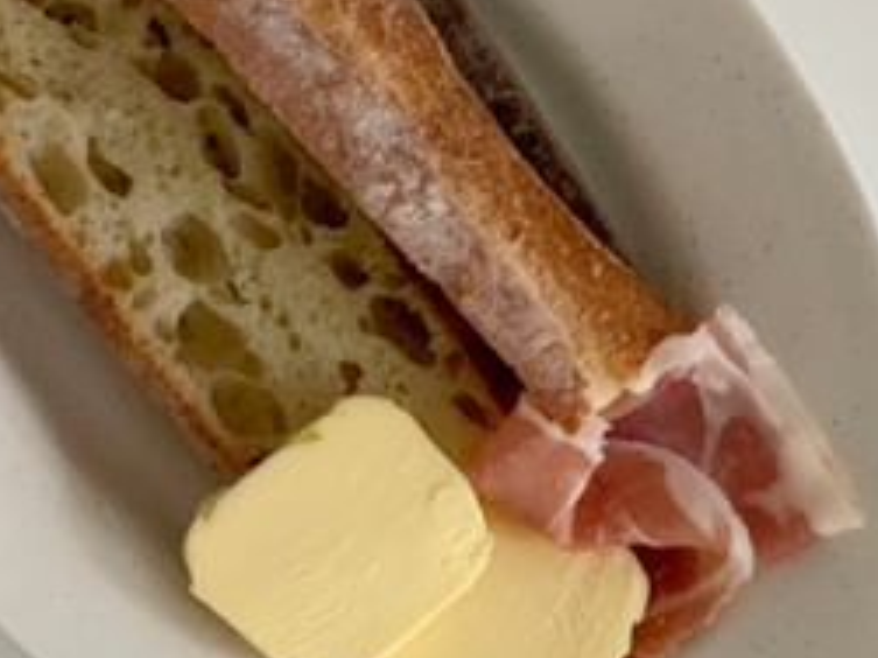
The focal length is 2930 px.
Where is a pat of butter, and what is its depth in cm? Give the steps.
Pixel: (341, 544)
Edge pixels: (218, 614), (459, 474)
Apparent size = sqrt((459 - 218)**2 + (614 - 474)**2) = 279 px
True size ~ 4.7 cm
Distance from the camera = focal length * true size / apparent size = 2930 * 4.7 / 279 = 49.4 cm
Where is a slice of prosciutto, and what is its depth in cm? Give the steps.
Pixel: (680, 477)
Edge pixels: (480, 491), (841, 463)
Apparent size = sqrt((841 - 480)**2 + (491 - 463)**2) = 362 px
True size ~ 6.3 cm
Distance from the camera = focal length * true size / apparent size = 2930 * 6.3 / 362 = 51.0 cm
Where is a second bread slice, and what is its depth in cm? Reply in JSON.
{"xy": [169, 183], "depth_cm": 52.2}
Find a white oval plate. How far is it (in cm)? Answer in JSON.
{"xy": [57, 390], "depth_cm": 52.1}
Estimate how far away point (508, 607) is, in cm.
50.4
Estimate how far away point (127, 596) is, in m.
0.50
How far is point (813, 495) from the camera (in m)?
0.51
